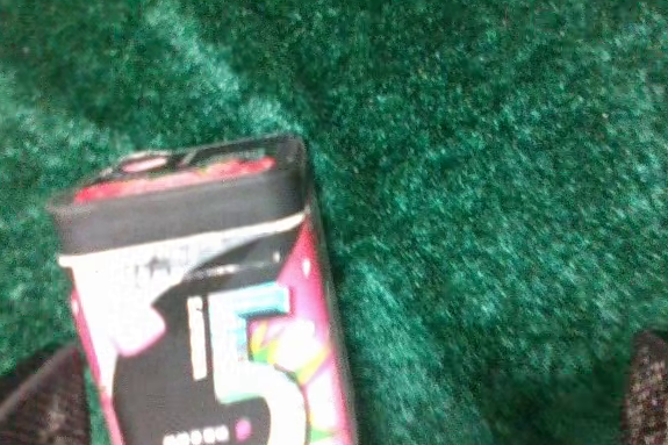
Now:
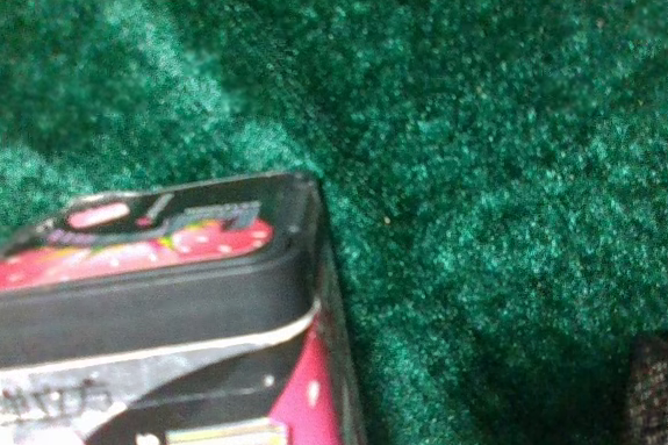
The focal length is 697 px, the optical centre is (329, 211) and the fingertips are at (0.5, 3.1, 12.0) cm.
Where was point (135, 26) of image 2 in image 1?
[169, 26]
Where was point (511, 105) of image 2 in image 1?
[444, 83]
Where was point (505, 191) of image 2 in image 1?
[443, 147]
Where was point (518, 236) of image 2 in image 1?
[454, 182]
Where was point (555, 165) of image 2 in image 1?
[478, 127]
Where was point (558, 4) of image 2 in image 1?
[474, 8]
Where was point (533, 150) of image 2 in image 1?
[462, 116]
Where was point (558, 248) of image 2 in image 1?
[482, 190]
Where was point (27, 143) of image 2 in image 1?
[85, 116]
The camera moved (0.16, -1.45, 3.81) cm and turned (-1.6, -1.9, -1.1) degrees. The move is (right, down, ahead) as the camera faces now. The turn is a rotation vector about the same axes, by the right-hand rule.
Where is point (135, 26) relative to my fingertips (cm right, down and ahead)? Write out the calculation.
Match in image 1: (169, 26)
Lens distortion: small
Without the rotation = (169, 26) rotated by (1.6, 1.9, 1.1) degrees = (196, 4)
Disparity in x = 196 - 135 = 61 px
Pixels from centre = 196 - 329 = -133 px
Depth = (focal length * move right - pixels from centre * move ahead) / disparity = (697 * 0.16 - (-133) * 3.81) / 61 = (111.52 - (-506.73)) / 61 = 618.25 / 61 = 10.1 cm
Right of the camera = (x - centre x) * depth / focal length = (135 - 329) * 10.1 / 697 = -2.8 cm
Down from the camera = (y - centre y) * depth / focal length = (26 - 211) * 10.1 / 697 = -2.7 cm
From the fingertips = (right, down, depth) - fingertips = (-2.8, -2.7, 10.1) - (0.5, 3.1, 12.0) = (-3.3, -5.8, -1.9) cm
Between the fingers? no
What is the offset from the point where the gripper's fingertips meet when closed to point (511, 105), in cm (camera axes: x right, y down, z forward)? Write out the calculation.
Match in image 1: (444, 83)
Lens distortion: small
Without the rotation = (444, 83) rotated by (1.6, 1.9, 1.1) degrees = (471, 64)
Disparity in y = 64 - 105 = -41 px
Pixels from centre = 64 - 211 = -147 px
Depth = (focal length * move down - pixels from centre * move ahead) / disparity = (697 * (-1.45) - (-147) * 3.81) / (-41) = (-1010.65 - (-560.07)) / (-41) = -450.58 / (-41) = 11.0 cm
Right of the camera = (x - centre x) * depth / focal length = (511 - 329) * 11.0 / 697 = 2.9 cm
Down from the camera = (y - centre y) * depth / focal length = (105 - 211) * 11.0 / 697 = -1.7 cm
From the fingertips = (right, down, depth) - fingertips = (2.9, -1.7, 11.0) - (0.5, 3.1, 12.0) = (2.4, -4.8, -1.0) cm
Between the fingers? no
